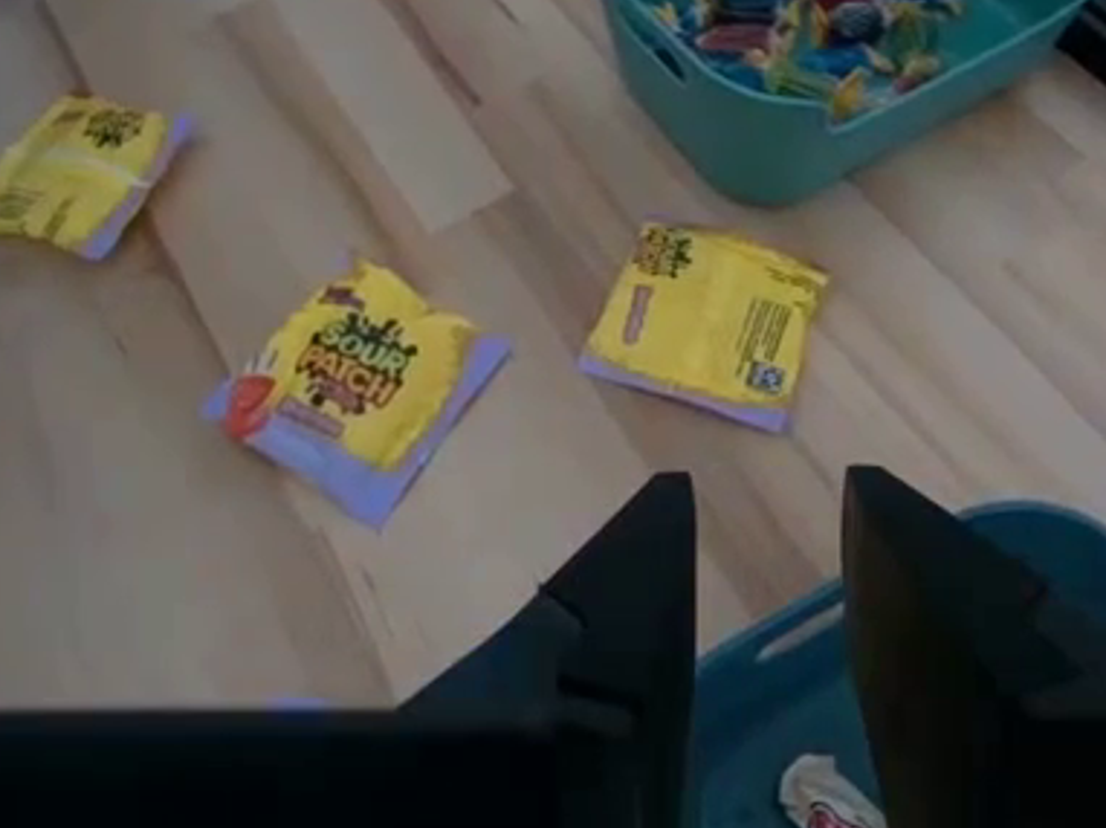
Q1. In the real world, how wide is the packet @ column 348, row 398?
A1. 7.3 centimetres or so.

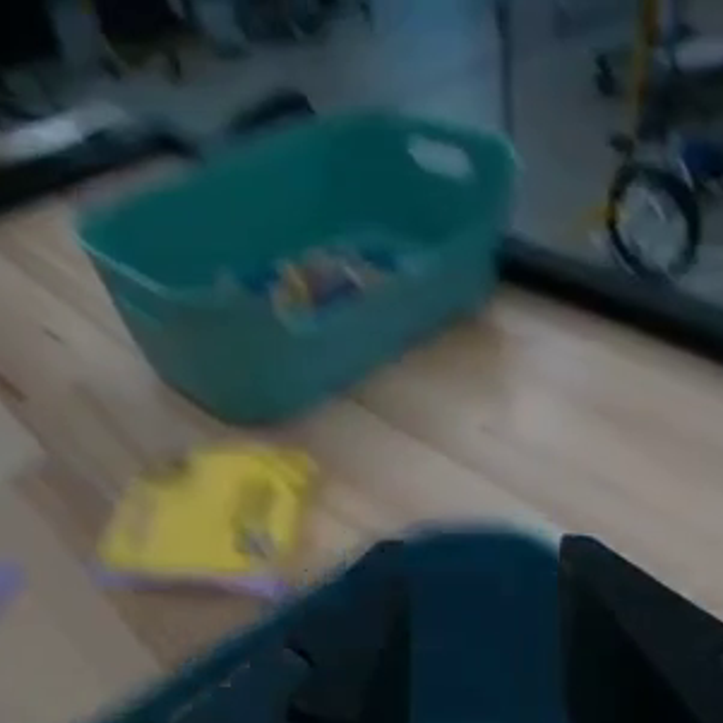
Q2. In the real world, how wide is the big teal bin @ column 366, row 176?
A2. 20.6 centimetres or so.

